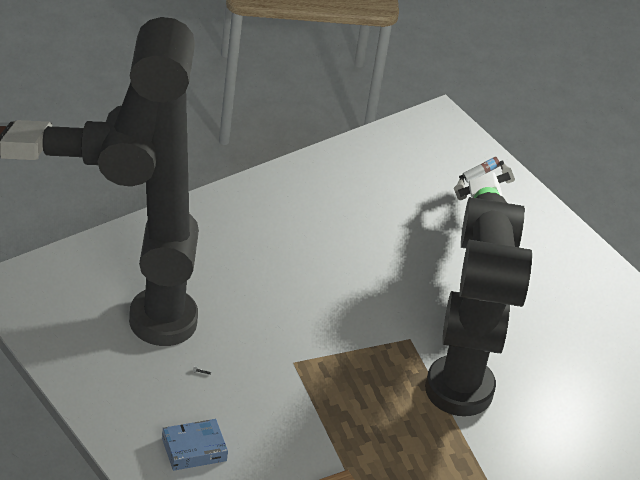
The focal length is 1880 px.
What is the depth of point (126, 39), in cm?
531.1
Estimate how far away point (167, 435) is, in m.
3.035
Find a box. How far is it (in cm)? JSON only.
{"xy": [194, 444], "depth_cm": 302.7}
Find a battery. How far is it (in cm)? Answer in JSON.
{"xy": [481, 169], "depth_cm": 348.0}
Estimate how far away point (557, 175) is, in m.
5.095
